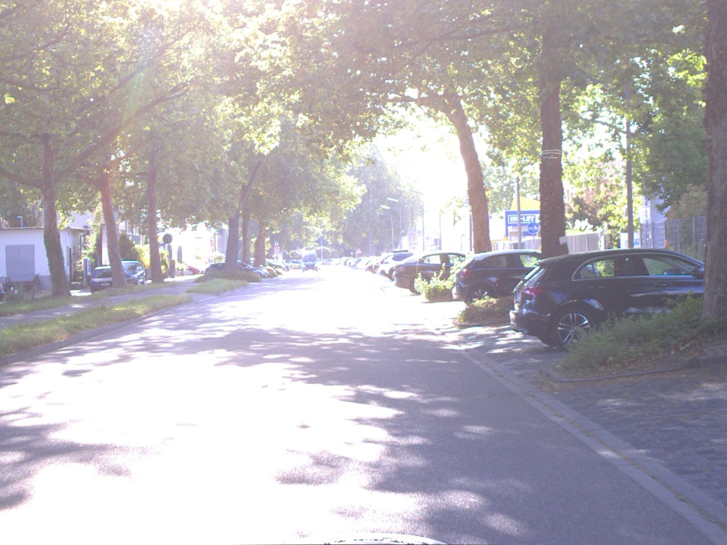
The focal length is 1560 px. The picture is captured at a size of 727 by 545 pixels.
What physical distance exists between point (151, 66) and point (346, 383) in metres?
41.3

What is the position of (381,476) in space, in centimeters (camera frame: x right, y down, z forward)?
(12, 134, 1028)

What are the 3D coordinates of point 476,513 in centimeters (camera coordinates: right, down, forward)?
(64, 137, 892)

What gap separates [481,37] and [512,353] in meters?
17.3

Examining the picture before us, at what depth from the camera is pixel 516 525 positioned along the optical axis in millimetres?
8412

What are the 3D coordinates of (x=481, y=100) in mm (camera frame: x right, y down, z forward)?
(3389, -4900, 44604)

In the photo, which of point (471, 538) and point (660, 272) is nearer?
point (471, 538)

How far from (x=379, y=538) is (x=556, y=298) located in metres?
14.8

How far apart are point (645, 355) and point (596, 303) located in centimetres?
517

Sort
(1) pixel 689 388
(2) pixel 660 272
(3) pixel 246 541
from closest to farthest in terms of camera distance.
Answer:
1. (3) pixel 246 541
2. (1) pixel 689 388
3. (2) pixel 660 272

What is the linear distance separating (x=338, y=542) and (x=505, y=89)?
127ft

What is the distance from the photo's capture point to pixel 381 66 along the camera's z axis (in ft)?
116

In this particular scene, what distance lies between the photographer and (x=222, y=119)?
207 ft

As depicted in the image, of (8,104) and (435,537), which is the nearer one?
(435,537)

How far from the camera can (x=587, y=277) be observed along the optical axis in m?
22.6

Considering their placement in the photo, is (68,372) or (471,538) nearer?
(471,538)

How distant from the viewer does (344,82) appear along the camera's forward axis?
34.4m

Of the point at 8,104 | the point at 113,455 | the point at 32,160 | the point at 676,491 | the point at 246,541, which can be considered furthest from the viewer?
the point at 32,160

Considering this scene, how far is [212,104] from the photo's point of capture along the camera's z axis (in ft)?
203

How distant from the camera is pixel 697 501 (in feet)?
30.6

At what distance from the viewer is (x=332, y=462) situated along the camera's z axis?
11.0 meters

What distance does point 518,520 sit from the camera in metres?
8.75

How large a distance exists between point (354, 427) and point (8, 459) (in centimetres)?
315
